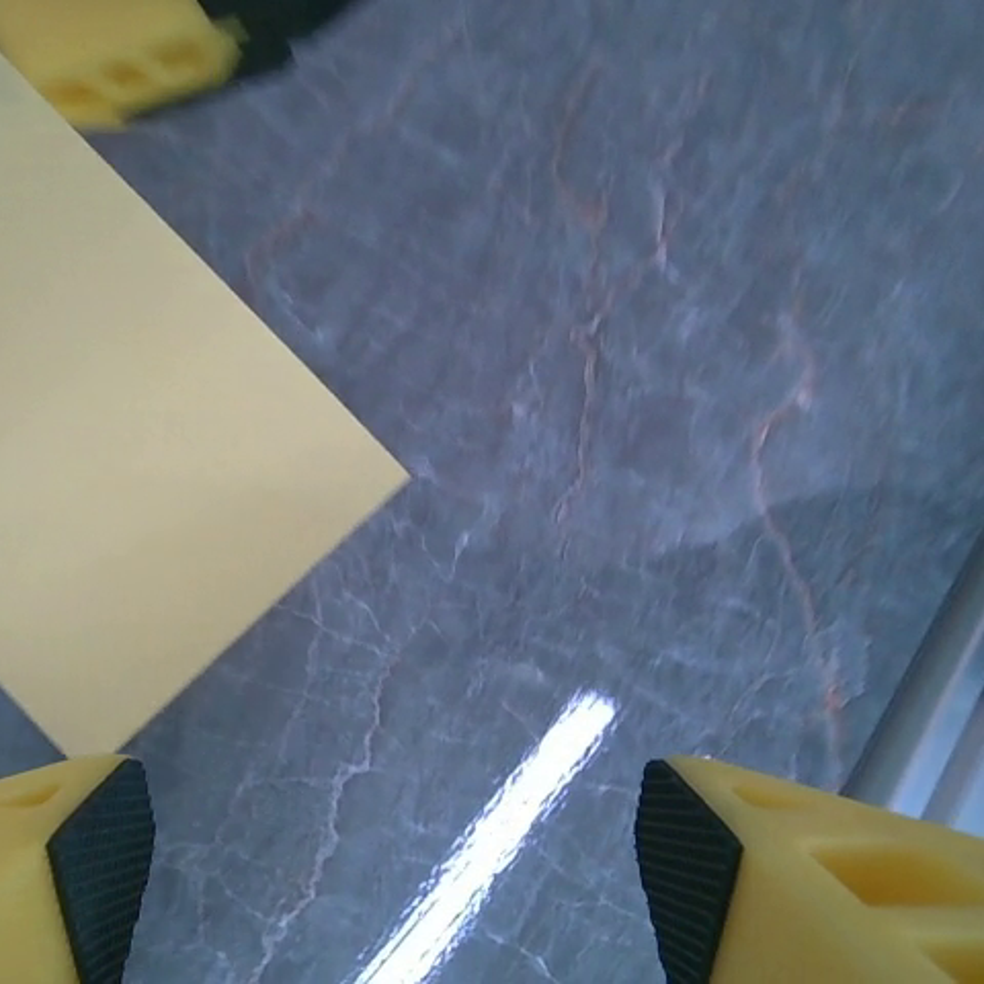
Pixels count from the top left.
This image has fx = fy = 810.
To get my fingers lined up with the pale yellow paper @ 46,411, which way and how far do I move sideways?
Left by 8.3 centimeters.
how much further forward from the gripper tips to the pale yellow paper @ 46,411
10.9 centimeters.
